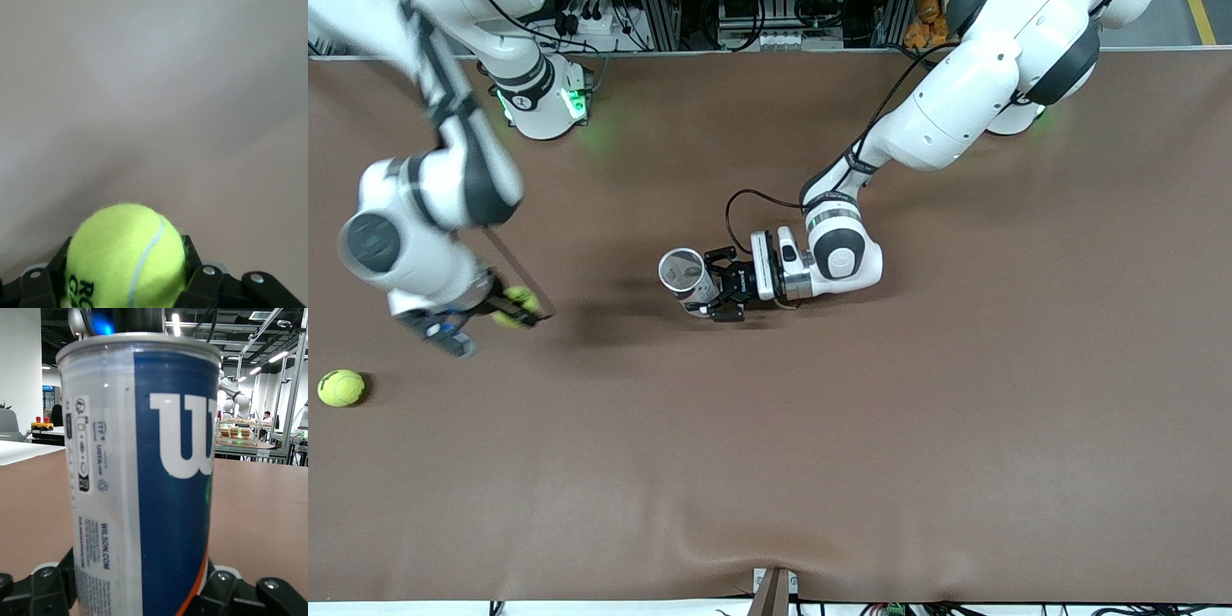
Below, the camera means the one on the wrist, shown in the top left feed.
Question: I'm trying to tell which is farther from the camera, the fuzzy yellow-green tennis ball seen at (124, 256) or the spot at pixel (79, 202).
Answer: The spot at pixel (79, 202).

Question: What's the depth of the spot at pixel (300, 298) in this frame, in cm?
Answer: 38.1 centimetres.

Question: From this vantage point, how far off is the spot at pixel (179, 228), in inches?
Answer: 13.1 inches.

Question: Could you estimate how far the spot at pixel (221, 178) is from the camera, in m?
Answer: 0.326 metres.

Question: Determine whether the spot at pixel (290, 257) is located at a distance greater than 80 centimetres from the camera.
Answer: Nope.

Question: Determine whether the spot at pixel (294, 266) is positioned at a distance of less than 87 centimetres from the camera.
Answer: Yep.

